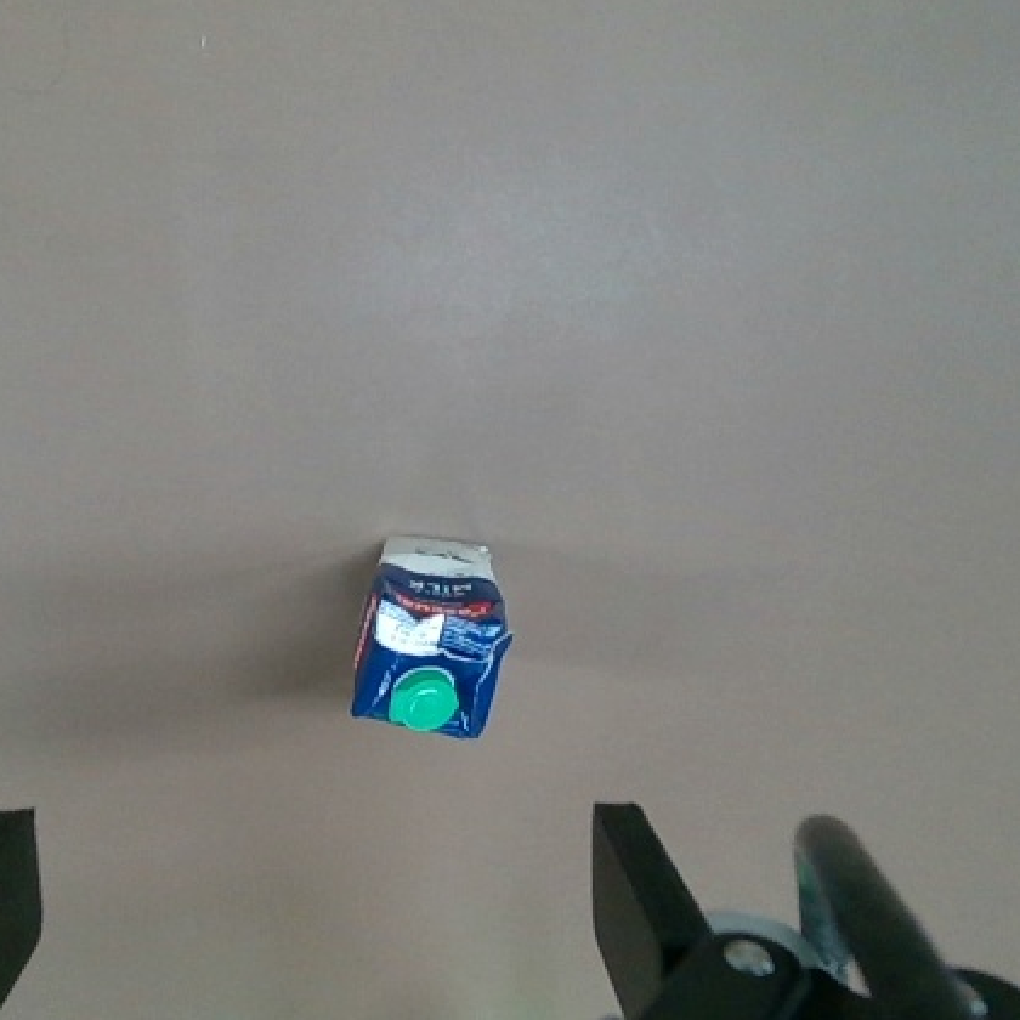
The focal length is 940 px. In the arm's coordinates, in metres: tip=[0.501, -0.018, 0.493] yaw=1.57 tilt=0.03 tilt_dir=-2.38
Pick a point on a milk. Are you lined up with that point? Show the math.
Milk: at (438, 666)
Going straight down, the gripper lands at: (371, 500)
Gap right in the image ≈ 0.036 m
Gap up in the image ≈ -0.060 m
Image right, in the arm's axes = (cos(yaw), sin(yaw)) = (cos(1.57), sin(1.57)) = (0.001, 1.000)
Image up, in the arm's axes = (-sin(yaw), cos(yaw)) = (-1.000, 0.001)
Move = gap right · image right + gap up · image up = 0.036 · (0.001, 1.000) + (-0.060) · (-1.000, 0.001) = (0.060, 0.036) m
Target = tip + move = (0.501, -0.018) + (0.060, 0.036) = (0.561, 0.018) m
Length of the move = √(0.060² + 0.036²) = 0.070 m
Lined up (within 0.02 m)? 0.070 ≥ 0.02, so no
